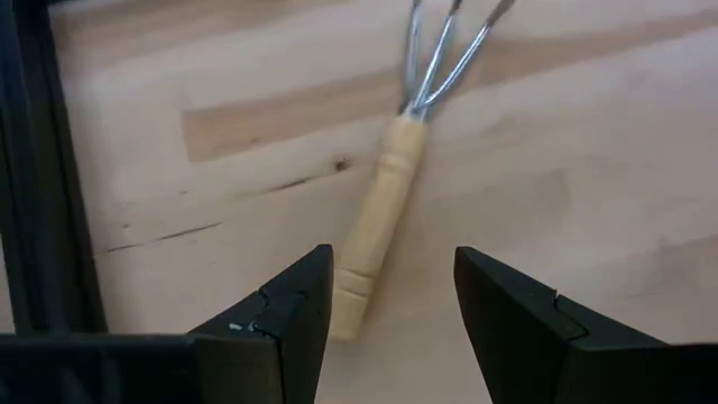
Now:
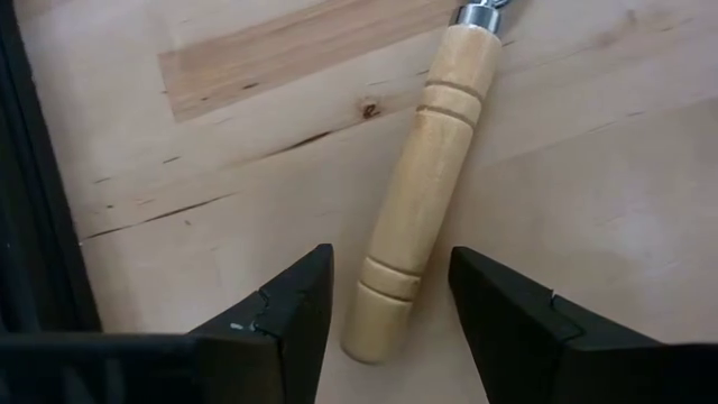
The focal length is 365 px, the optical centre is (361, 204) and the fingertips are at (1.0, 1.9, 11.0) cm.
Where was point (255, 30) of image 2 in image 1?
[259, 102]
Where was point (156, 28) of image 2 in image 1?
[180, 93]
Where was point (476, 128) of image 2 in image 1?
[413, 180]
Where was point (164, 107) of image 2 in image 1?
[181, 151]
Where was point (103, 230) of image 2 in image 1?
[118, 246]
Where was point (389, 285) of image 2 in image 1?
[351, 284]
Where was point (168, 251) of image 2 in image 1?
[173, 265]
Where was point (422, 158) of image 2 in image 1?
[377, 199]
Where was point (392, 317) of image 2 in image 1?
[352, 307]
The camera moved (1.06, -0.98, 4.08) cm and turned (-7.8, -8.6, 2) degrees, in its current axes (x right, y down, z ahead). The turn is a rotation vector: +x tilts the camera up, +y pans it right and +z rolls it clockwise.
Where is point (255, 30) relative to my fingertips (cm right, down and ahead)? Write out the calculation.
Same point in image 1: (259, 102)
Lens distortion: small
Without the rotation = (259, 102) rotated by (7.8, 8.6, -2) degrees = (308, 53)
Shift in x = 308 − 255 = 53 px
Pixels from centre = 308 − 361 = -53 px
Depth = (focal length × move right − pixels from centre × move ahead) ÷ shift = (365 × 1.06 − (-53) × 4.08) ÷ 53 = (386.9 − (-216.24)) ÷ 53 = 603.14 ÷ 53 = 11.4 cm
Right of the camera = (x − centre x) × depth ÷ focal length = (255 − 361) × 11.4 ÷ 365 = -3.3 cm
Down from the camera = (y − centre y) × depth ÷ focal length = (30 − 204) × 11.4 ÷ 365 = -5.4 cm
Offset = (right, down, depth) − fingertips = (-3.3, -5.4, 11.4) − (1.0, 1.9, 11.0) = (-4.3, -7.3, 0.4) cm
Between the fingers? no
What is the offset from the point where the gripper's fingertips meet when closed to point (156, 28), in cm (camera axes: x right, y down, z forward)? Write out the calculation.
Same point in image 1: (180, 93)
Lens distortion: small
Without the rotation = (180, 93) rotated by (7.8, 8.6, -2) degrees = (233, 50)
Shift in x = 233 − 156 = 77 px
Pixels from centre = 233 − 361 = -128 px
Depth = (focal length × move right − pixels from centre × move ahead) ÷ shift = (365 × 1.06 − (-128) × 4.08) ÷ 77 = (386.9 − (-522.24)) ÷ 77 = 909.14 ÷ 77 = 11.8 cm
Right of the camera = (x − centre x) × depth ÷ focal length = (156 − 361) × 11.8 ÷ 365 = -6.6 cm
Down from the camera = (y − centre y) × depth ÷ focal length = (28 − 204) × 11.8 ÷ 365 = -5.7 cm
Offset = (right, down, depth) − fingertips = (-6.6, -5.7, 11.8) − (1.0, 1.9, 11.0) = (-7.6, -7.6, 0.8) cm
Between the fingers? no
